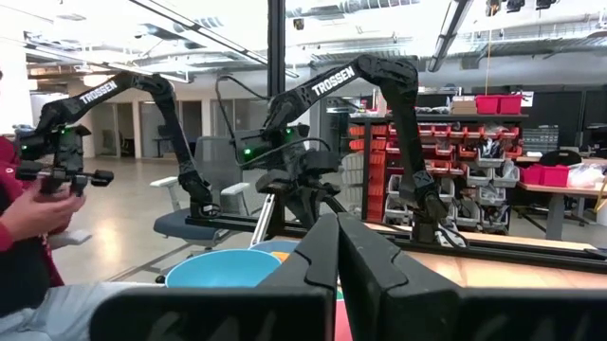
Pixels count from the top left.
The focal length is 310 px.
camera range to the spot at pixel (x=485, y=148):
1974 mm.
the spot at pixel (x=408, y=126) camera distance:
641 mm.
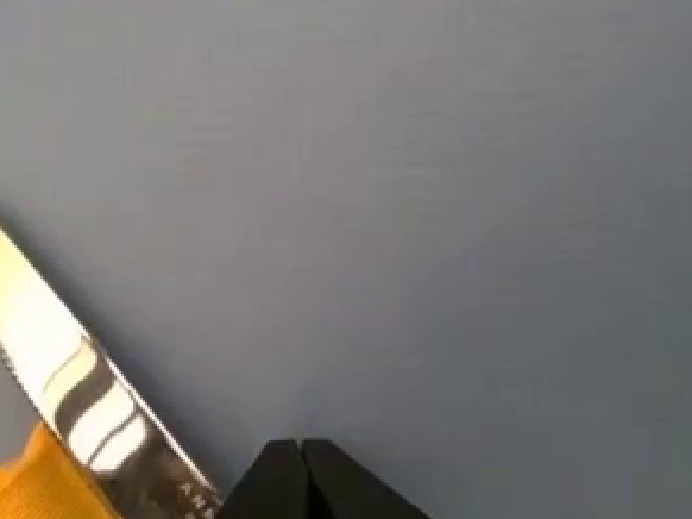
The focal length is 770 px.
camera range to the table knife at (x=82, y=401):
122 mm.
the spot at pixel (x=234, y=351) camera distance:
121 mm.
